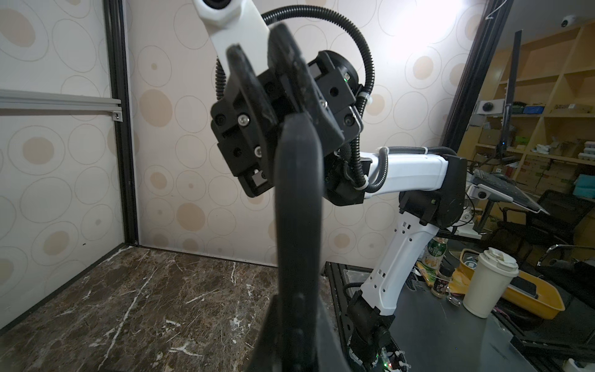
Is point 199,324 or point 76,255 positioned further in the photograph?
point 76,255

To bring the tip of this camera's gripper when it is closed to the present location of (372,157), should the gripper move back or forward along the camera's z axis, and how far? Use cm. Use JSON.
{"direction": "forward", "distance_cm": 19.2}

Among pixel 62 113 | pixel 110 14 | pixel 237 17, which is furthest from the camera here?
pixel 110 14

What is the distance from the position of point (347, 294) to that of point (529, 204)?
52.9 centimetres

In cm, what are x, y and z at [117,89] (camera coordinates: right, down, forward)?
(-52.5, -26.9, 61.6)

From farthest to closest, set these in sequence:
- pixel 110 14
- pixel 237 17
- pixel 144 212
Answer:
pixel 144 212, pixel 110 14, pixel 237 17

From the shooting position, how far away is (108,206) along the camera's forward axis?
666mm

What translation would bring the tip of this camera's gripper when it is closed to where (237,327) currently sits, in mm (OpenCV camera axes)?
(-137, 270, 409)

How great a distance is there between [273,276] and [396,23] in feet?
2.585

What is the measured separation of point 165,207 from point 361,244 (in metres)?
0.726

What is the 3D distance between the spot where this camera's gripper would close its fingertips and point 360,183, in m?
0.171

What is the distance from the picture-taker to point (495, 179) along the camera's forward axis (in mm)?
671

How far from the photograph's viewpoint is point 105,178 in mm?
642

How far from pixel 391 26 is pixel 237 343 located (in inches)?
33.61

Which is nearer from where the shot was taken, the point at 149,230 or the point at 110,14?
the point at 110,14

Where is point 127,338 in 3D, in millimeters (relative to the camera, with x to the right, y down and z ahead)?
(-359, 304, 445)

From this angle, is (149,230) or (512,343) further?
(149,230)

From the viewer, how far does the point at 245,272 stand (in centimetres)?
67.3

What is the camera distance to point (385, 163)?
28.5cm

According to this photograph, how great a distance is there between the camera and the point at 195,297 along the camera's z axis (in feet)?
1.840

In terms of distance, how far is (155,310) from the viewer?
510 mm

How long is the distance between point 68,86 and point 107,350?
57.0 cm

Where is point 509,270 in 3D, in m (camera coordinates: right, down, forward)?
(0.618, 0.226, 0.596)

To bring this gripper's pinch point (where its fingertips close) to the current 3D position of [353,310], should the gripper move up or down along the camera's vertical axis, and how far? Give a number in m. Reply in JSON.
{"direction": "down", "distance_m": 0.202}

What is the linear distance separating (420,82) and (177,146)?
0.782 m

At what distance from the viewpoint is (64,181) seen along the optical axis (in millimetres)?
527

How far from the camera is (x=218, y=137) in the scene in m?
0.158
